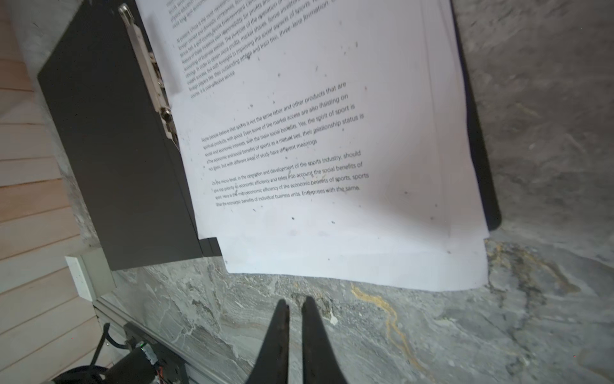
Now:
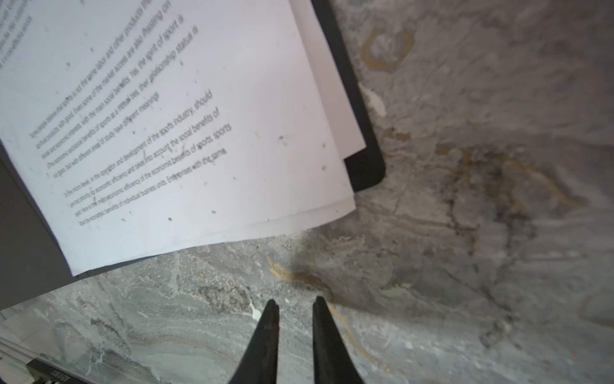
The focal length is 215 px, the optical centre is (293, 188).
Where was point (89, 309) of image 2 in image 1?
[194, 292]
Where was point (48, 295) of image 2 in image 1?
[163, 276]
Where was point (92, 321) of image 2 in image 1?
[193, 301]
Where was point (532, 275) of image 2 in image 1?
[544, 329]
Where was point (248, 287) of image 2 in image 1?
[332, 300]
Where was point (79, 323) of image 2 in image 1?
[181, 301]
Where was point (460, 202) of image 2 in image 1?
[494, 273]
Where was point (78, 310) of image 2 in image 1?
[185, 291]
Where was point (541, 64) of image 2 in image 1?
[546, 208]
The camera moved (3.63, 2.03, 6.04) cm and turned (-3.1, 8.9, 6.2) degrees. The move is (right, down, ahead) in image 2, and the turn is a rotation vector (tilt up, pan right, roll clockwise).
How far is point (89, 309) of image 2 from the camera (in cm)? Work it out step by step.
Same point in image 1: (194, 292)
Lens distortion: small, but non-square pixels can throw off triangulation
Depth by eye ≈ 20.4 cm
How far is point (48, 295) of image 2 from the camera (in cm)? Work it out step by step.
Same point in image 1: (163, 276)
Lens distortion: small
Corrected for the turn = (163, 276) rotated by (3.1, -8.9, -6.2) degrees = (127, 288)
Parallax in x = 127 - 48 = 79 px
Pixels from centre = 127 - 293 = -166 px
Depth = (focal length × move right - pixels from centre × move ahead) / parallax = (215 × 3.63 - (-166) × 6.04) / 79 = (780.45 - (-1002.64)) / 79 = 1783.09 / 79 = 22.6 cm
